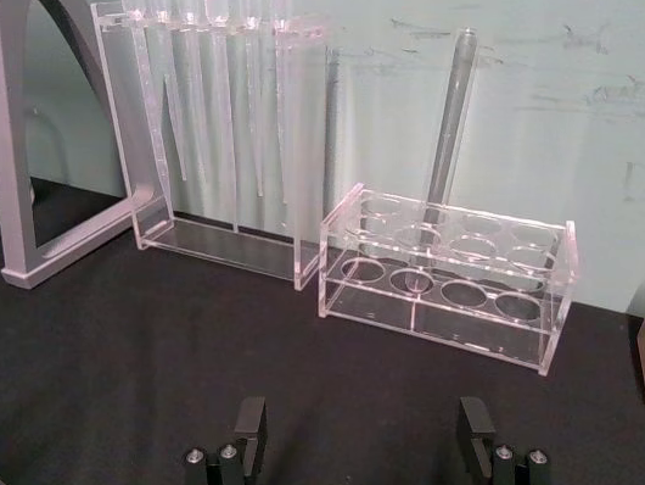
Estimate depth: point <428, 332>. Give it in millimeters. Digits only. 322
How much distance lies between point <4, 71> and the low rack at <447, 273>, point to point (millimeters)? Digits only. 332
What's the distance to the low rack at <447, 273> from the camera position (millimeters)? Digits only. 364
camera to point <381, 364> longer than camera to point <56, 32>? no
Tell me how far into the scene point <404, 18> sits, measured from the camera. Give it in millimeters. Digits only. 320
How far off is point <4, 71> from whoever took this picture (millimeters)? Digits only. 318
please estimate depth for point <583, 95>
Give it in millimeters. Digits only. 296
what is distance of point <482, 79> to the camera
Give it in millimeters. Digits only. 316
